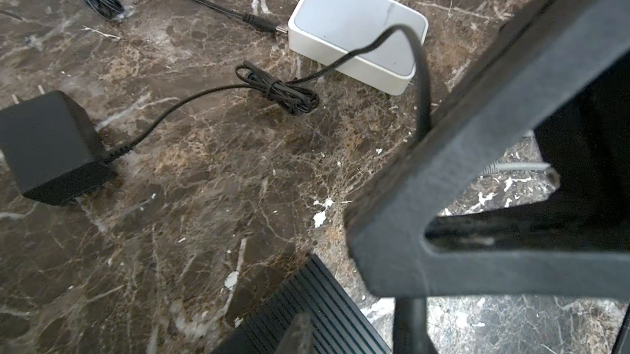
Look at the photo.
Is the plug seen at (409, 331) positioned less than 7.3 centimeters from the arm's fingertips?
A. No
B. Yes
B

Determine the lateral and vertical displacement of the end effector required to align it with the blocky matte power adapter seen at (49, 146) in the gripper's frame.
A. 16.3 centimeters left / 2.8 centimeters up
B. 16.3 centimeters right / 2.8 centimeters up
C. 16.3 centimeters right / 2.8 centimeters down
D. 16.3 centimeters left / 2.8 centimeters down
A

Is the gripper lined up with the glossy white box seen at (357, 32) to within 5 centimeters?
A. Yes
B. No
B

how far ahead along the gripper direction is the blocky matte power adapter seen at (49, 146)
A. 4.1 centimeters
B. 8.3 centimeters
B

